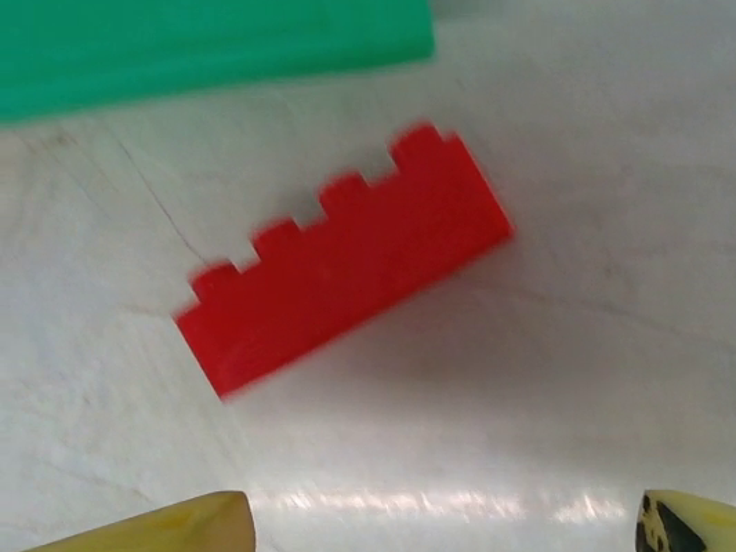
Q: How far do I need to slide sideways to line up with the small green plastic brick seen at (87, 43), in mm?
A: 60 mm left
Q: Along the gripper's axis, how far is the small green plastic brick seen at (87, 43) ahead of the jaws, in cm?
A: 3.3 cm
